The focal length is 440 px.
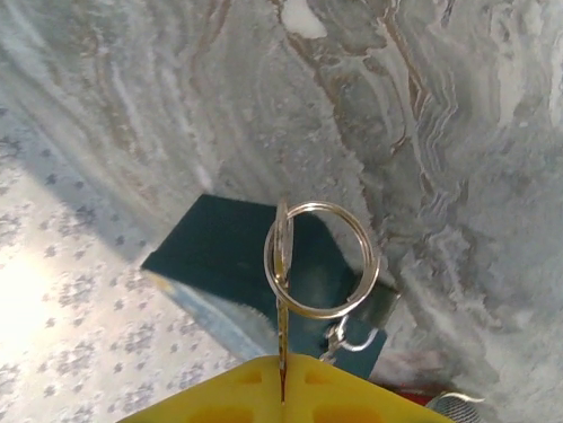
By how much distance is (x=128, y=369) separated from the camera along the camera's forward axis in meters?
0.606

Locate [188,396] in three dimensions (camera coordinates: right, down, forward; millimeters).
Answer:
(-15, 30, 72)

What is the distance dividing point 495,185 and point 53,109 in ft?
1.179

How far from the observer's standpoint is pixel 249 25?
0.611 ft

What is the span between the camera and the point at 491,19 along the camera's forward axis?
0.133 metres

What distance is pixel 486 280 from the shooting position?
0.784 ft

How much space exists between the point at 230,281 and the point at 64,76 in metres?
0.196

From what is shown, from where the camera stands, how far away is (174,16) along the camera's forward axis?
20.6cm

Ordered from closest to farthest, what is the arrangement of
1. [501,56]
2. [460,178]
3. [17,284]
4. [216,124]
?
[501,56] → [460,178] → [216,124] → [17,284]

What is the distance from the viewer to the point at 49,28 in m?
0.276

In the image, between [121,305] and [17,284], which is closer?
[17,284]

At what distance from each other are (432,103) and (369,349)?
9.31 inches

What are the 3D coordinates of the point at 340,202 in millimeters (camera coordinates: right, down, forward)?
(34, -5, 256)

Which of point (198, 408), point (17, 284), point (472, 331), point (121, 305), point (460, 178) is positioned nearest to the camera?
point (198, 408)

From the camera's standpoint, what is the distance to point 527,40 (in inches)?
5.20

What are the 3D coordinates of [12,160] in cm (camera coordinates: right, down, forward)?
(-30.5, -5.8, 49.4)

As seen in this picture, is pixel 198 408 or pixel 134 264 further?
pixel 134 264

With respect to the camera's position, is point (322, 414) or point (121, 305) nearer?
point (322, 414)

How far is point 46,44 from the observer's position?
0.970 ft

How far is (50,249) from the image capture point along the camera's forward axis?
0.526 metres

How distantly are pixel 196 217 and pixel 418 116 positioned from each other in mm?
200

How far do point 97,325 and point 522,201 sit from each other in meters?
0.541

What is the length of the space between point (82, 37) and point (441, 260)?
0.248 metres
